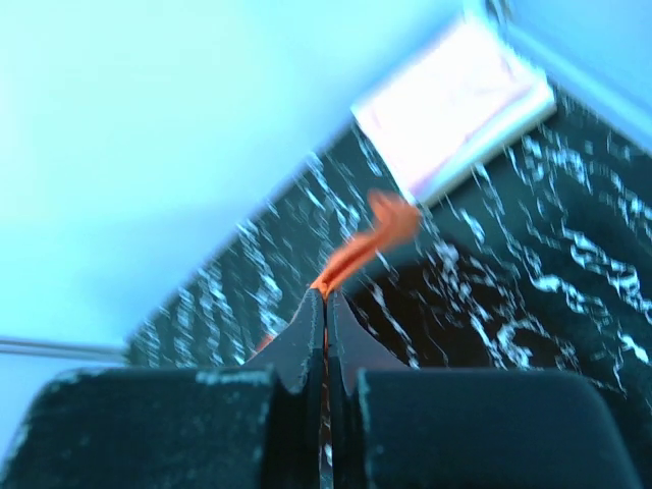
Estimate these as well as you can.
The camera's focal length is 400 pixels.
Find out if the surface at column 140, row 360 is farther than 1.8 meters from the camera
no
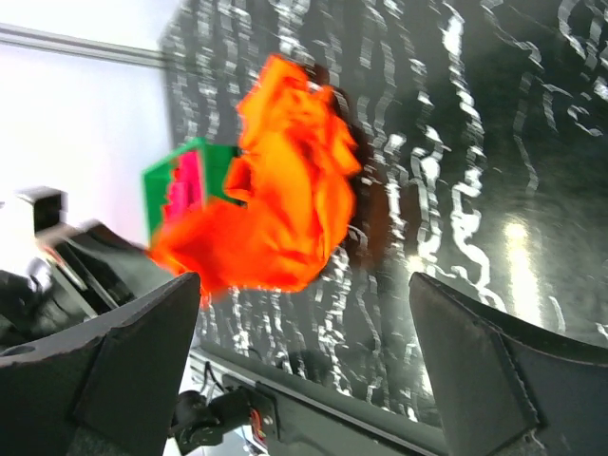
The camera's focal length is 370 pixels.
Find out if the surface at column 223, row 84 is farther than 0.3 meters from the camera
yes
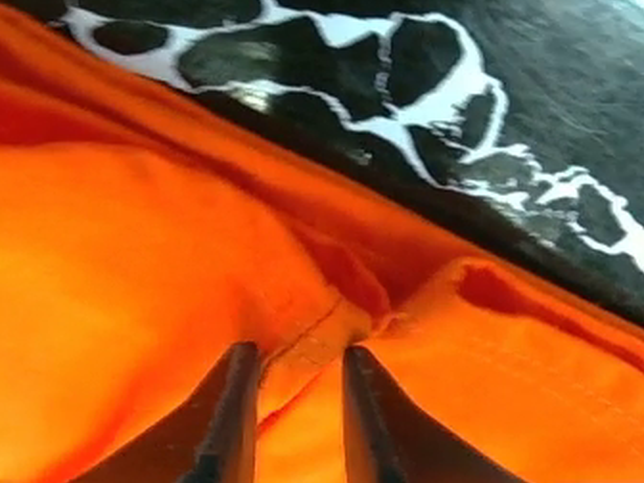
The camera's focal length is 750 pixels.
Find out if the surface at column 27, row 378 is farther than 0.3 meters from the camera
no
